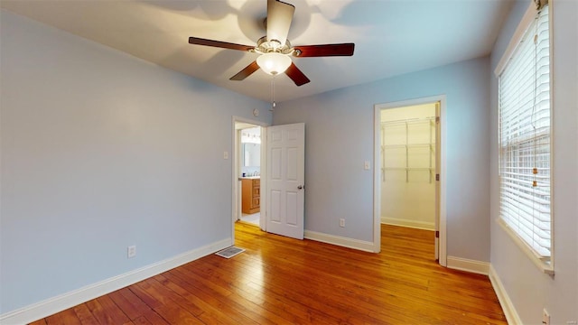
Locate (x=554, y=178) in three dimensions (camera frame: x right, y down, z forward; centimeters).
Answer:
(128, 8, 110)

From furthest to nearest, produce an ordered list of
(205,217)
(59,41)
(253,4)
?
(205,217)
(59,41)
(253,4)

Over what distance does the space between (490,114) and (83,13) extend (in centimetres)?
380

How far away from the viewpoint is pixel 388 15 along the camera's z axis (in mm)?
1770

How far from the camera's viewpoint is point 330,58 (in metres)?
2.43

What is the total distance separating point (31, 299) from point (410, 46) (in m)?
3.94

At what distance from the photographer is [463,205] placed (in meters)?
2.60

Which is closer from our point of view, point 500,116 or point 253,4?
point 253,4

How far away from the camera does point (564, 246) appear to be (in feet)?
3.32

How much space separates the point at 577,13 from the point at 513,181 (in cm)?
125

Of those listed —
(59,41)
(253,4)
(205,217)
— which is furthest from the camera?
(205,217)

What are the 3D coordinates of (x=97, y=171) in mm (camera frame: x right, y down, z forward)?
(-1823, 90, 2162)

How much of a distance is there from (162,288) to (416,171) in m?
4.38

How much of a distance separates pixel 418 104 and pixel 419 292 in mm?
2129

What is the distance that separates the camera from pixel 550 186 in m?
1.13

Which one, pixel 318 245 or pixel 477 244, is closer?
pixel 477 244

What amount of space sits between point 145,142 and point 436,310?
323 centimetres

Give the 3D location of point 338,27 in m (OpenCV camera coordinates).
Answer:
(0.41, -1.13, 1.90)

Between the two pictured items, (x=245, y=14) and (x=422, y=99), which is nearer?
(x=245, y=14)

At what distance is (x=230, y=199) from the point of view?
343cm

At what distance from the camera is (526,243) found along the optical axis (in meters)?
1.43

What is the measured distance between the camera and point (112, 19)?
181cm

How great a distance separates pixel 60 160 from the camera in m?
1.96
